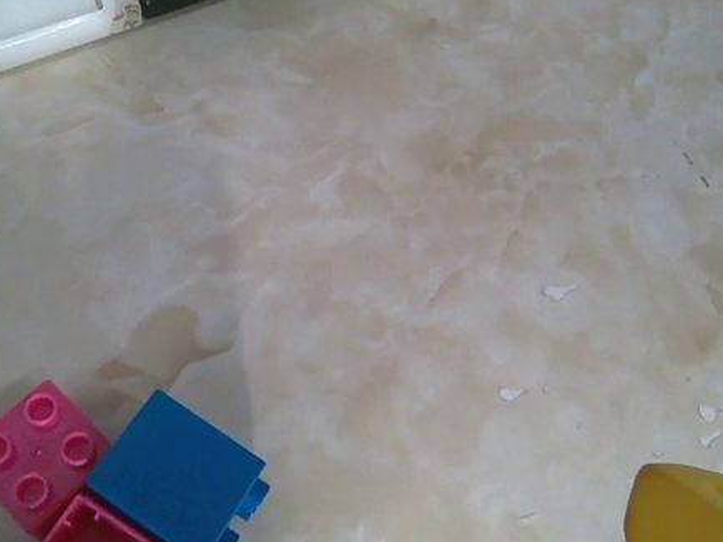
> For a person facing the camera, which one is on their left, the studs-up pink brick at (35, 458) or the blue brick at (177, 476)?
The blue brick.
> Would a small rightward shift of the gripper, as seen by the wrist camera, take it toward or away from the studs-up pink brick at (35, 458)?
Away from.
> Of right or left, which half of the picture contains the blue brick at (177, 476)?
Left.
